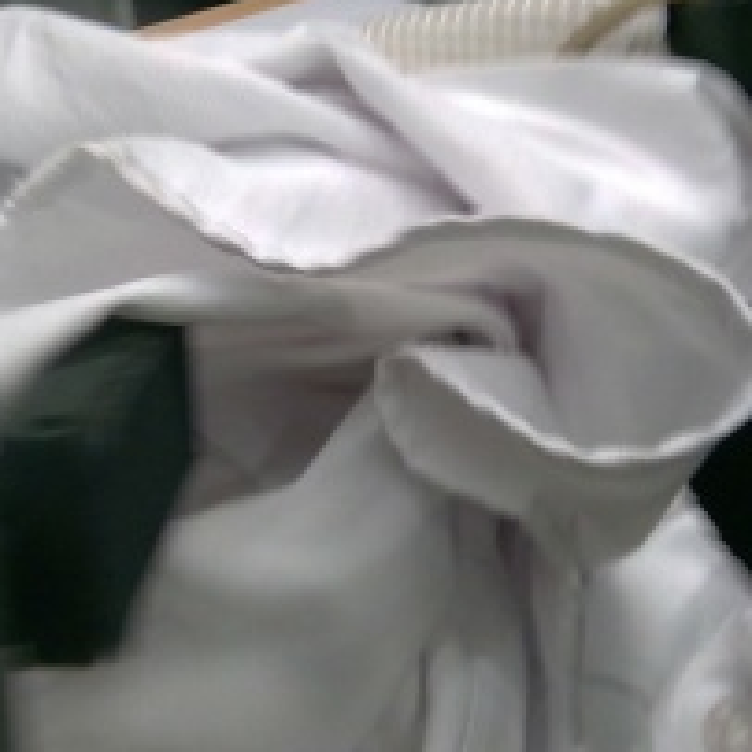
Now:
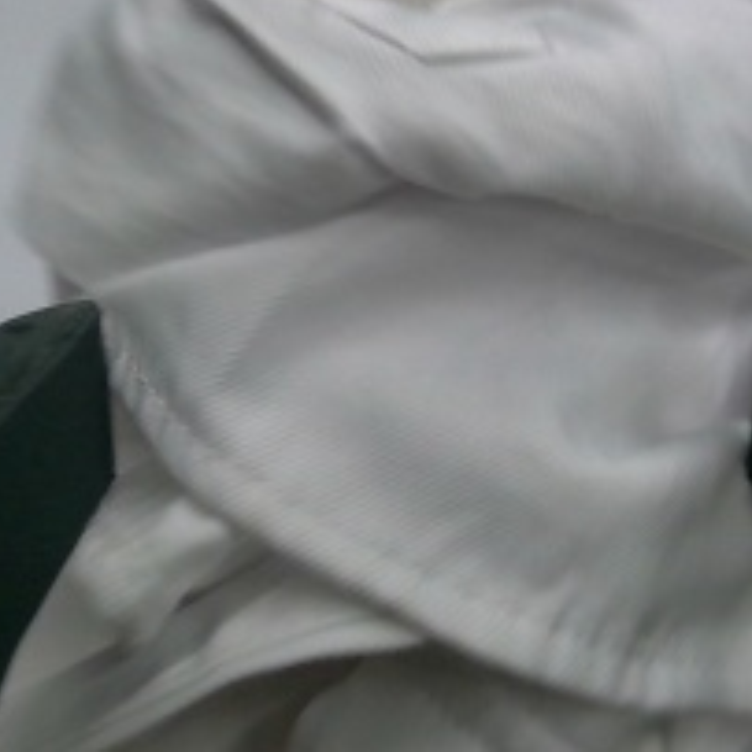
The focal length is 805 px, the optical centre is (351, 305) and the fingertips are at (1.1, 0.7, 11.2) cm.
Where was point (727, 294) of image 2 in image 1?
[408, 266]
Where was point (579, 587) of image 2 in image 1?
[281, 544]
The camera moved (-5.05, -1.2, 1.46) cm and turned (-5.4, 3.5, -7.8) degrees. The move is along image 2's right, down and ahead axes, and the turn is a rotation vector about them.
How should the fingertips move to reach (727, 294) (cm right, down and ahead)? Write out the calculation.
Same point in image 1: (408, 266)
Lens distortion: small
Corrected for the turn = (408, 266) rotated by (5.4, -3.5, 7.8) degrees = (369, 195)
Disparity in x = 369 - 727 = -358 px
Pixels from centre = 369 - 351 = 18 px
Depth = (focal length · move right - pixels from centre · move ahead) / disparity = (805 · (-5.05) - 18 · 1.46) / (-358) = (-4065.25 - 26.28) / (-358) = -4091.53 / (-358) = 11.4 cm
Right of the camera = (x - centre x) · depth / focal length = (727 - 351) · 11.4 / 805 = 5.3 cm
Down from the camera = (y - centre y) · depth / focal length = (294 - 305) · 11.4 / 805 = -0.2 cm
Offset = (right, down, depth) - fingertips = (5.3, -0.2, 11.4) - (1.1, 0.7, 11.2) = (4.2, -0.9, 0.2) cm
Between the fingers? maybe
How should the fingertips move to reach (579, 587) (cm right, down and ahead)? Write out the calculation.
Same point in image 1: (281, 544)
Lens distortion: small
Corrected for the turn = (281, 544) rotated by (5.4, -3.5, 7.8) degrees = (207, 451)
Disparity in x = 207 - 579 = -372 px
Pixels from centre = 207 - 351 = -144 px
Depth = (focal length · move right - pixels from centre · move ahead) / disparity = (805 · (-5.05) - (-144) · 1.46) / (-372) = (-4065.25 - (-210.24)) / (-372) = -3855.01 / (-372) = 10.4 cm
Right of the camera = (x - centre x) · depth / focal length = (579 - 351) · 10.4 / 805 = 2.9 cm
Down from the camera = (y - centre y) · depth / focal length = (587 - 305) · 10.4 / 805 = 3.6 cm
Offset = (right, down, depth) - fingertips = (2.9, 3.6, 10.4) - (1.1, 0.7, 11.2) = (1.8, 2.9, -0.8) cm
Between the fingers? no
